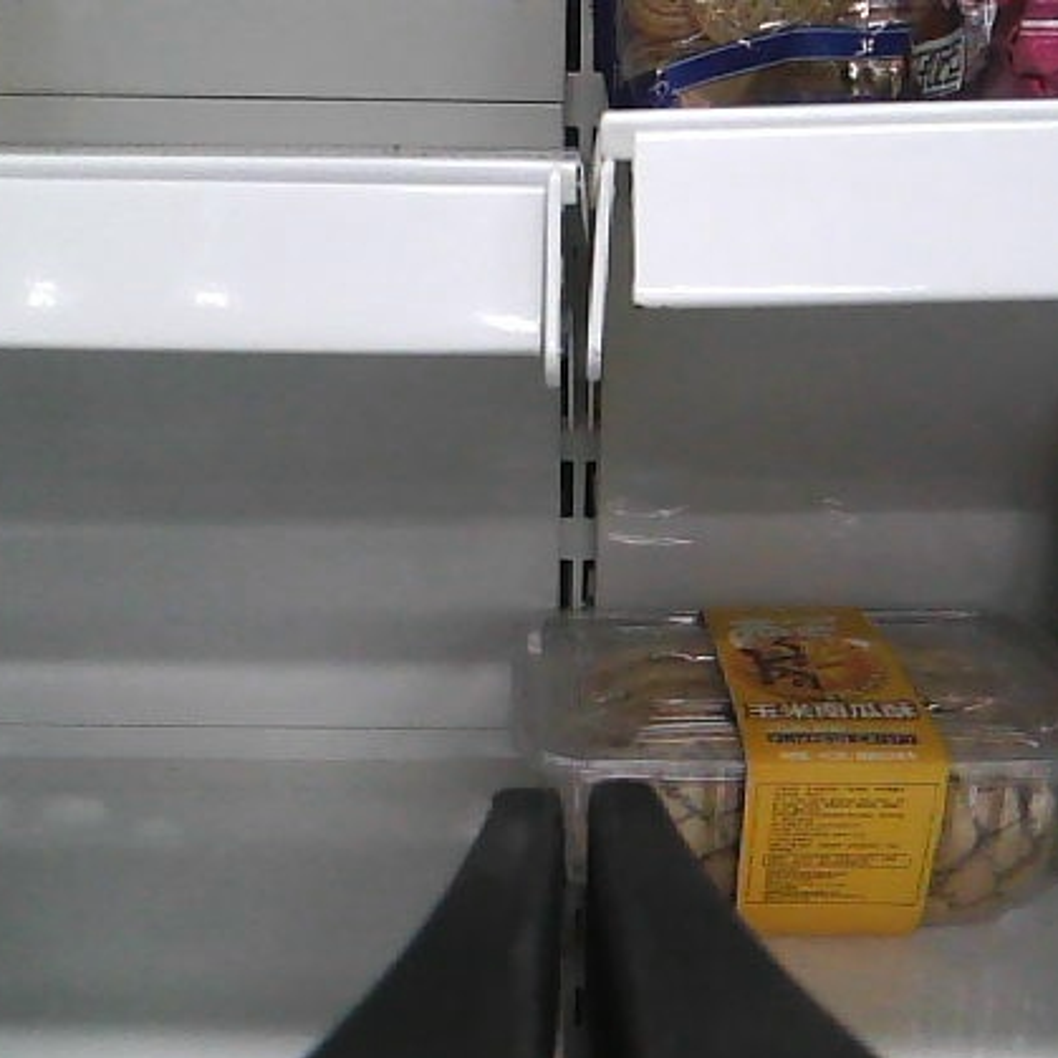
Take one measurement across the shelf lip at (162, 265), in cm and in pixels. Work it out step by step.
True size ≈ 3.2 cm
Endpoints: (161, 348), (164, 154)
Size in the image = √((164 − 161)² + (348 − 154)²) = 194 px
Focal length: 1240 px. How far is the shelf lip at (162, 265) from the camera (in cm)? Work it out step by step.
Distance = focal length × true size ÷ size in the image = 1240 × 3.2 ÷ 194 = 20.5 cm
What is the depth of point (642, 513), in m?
0.591
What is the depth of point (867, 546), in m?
0.595
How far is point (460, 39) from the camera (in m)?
0.528
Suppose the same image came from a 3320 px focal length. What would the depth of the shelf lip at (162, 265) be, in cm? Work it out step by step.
Distance = focal length × true size ÷ size in the image = 3320 × 3.2 ÷ 194 = 54.8 cm
